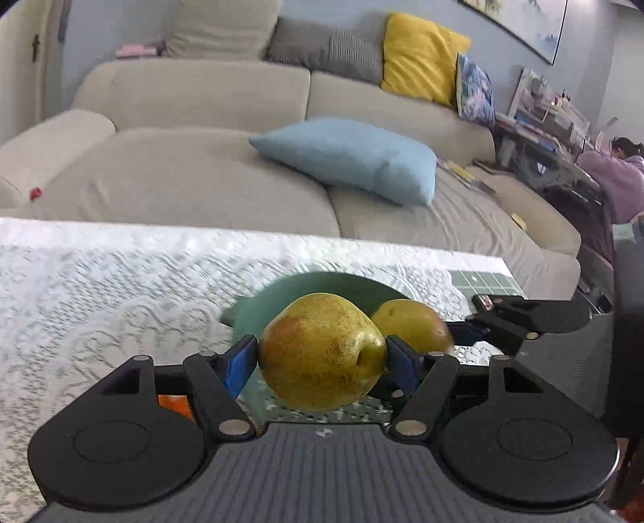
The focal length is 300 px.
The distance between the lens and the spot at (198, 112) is 93.8cm.
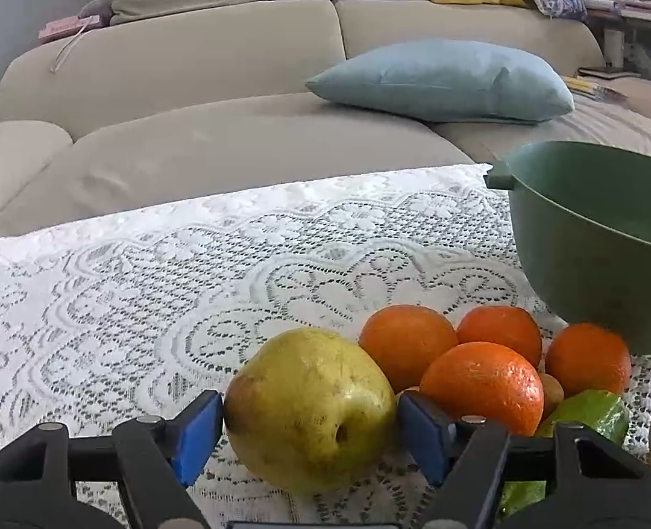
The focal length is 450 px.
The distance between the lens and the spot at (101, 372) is 23.3cm.
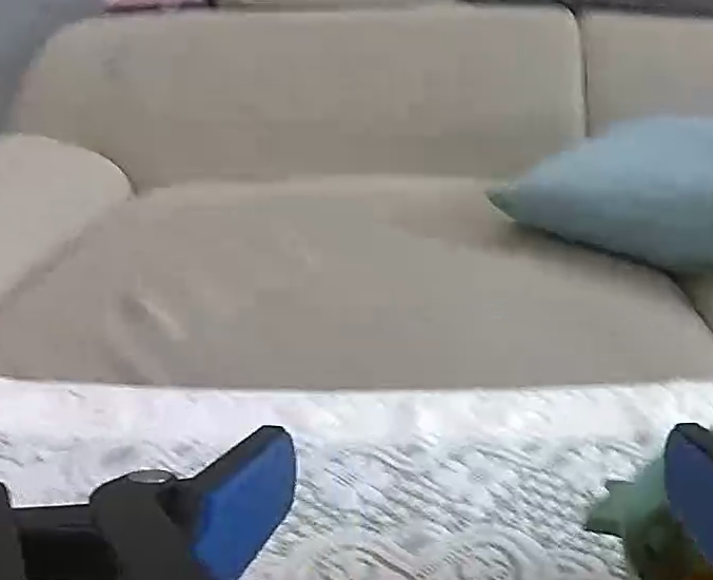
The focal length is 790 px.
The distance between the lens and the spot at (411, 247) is 82.8cm.
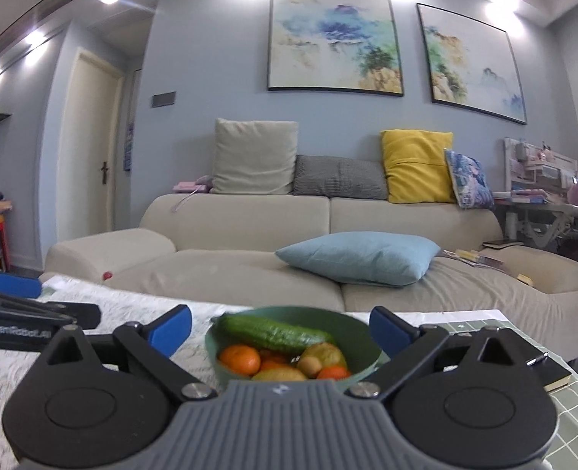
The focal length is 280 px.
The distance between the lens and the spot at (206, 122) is 155.7cm.
